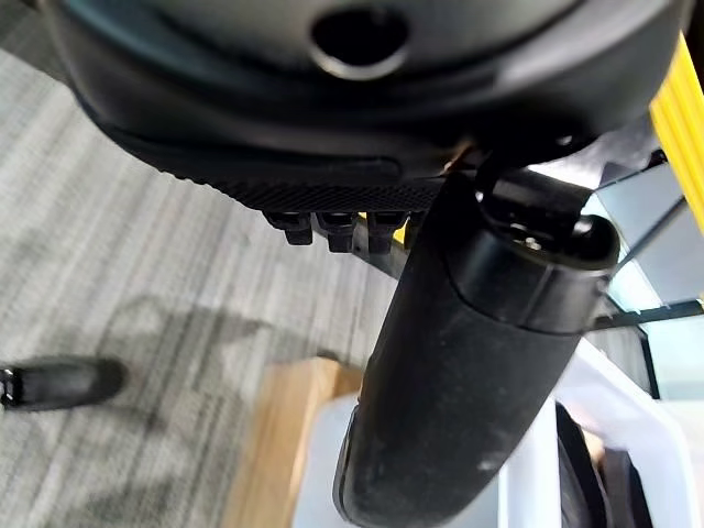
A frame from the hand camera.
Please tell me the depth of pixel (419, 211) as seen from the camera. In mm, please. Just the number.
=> 92
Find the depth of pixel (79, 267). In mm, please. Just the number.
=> 497
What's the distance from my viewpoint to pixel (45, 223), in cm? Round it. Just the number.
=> 49
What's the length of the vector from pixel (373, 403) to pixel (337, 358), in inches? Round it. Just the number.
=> 24
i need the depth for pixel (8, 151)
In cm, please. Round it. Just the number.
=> 49
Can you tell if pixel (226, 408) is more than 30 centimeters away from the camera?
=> Yes.
